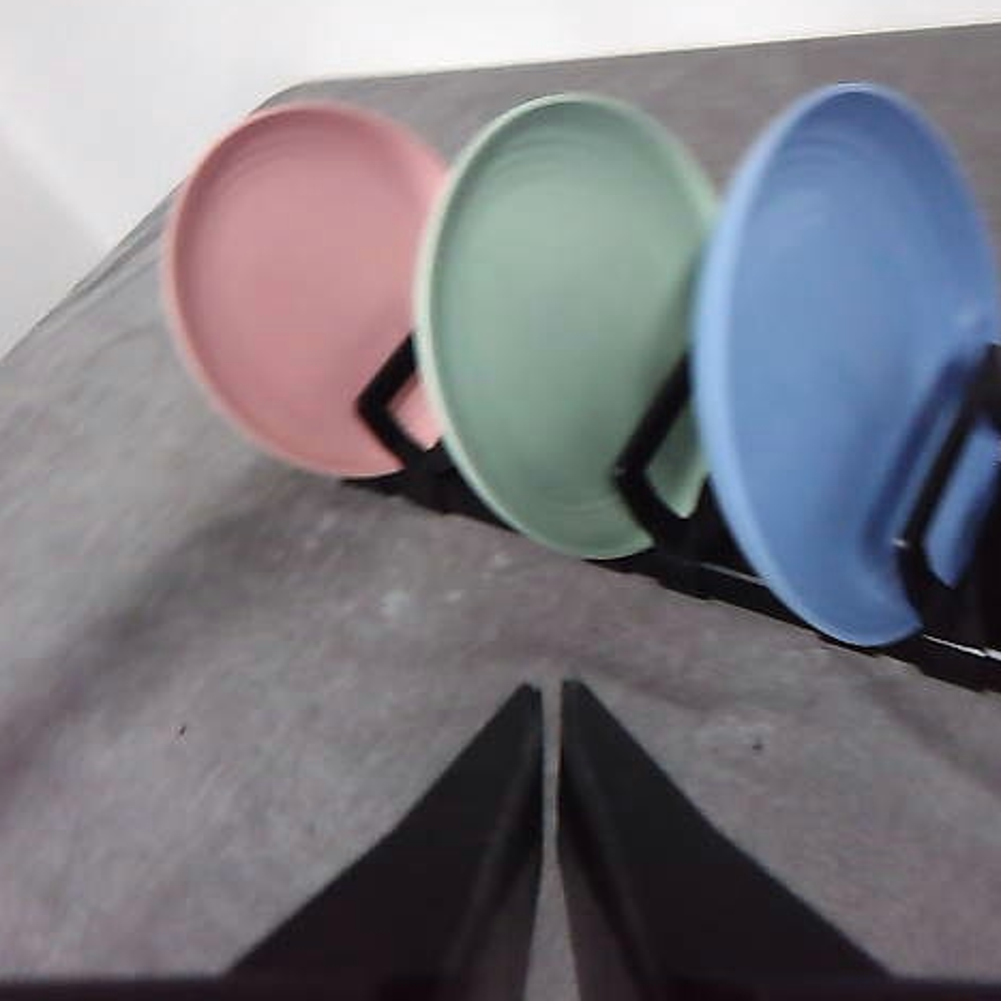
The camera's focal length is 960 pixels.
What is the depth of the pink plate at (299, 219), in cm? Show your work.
Physical size ≈ 18.6 cm
Edges: (266, 448), (322, 103)
Apparent size = √((322 - 266)² + (448 - 103)²) = 350 px
Distance from the camera = focal length · physical size / apparent size = 960 · 18.6 / 350 = 51.0 cm
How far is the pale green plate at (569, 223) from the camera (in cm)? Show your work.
Physical size ≈ 18.5 cm
Edges: (511, 523), (592, 98)
Apparent size = √((592 - 511)² + (523 - 98)²) = 433 px
Distance from the camera = focal length · physical size / apparent size = 960 · 18.5 / 433 = 41.0 cm
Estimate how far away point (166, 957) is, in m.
0.426
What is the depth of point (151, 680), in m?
0.543
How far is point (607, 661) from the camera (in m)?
0.445
